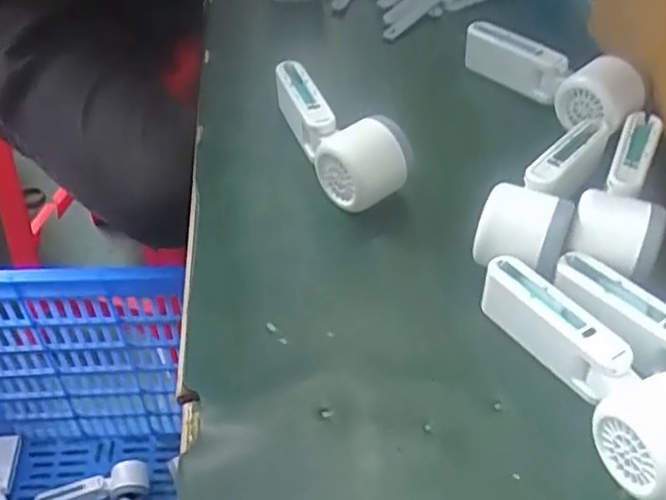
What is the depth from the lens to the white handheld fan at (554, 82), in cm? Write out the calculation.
Edges: (464, 57), (644, 106)
Real size parallel to the image plane ≈ 16.1 cm
Apparent size = √((644 - 464)² + (106 - 57)²) = 187 px
Focal length ≈ 710 px
Depth = focal length × real size / apparent size = 710 × 16.1 / 187 = 61.1 cm
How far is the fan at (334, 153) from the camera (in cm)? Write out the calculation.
Edges: (284, 60), (364, 210)
Real size parallel to the image plane ≈ 13.3 cm
Apparent size = √((364 - 284)² + (210 - 60)²) = 170 px
Depth = focal length × real size / apparent size = 710 × 13.3 / 170 = 55.5 cm
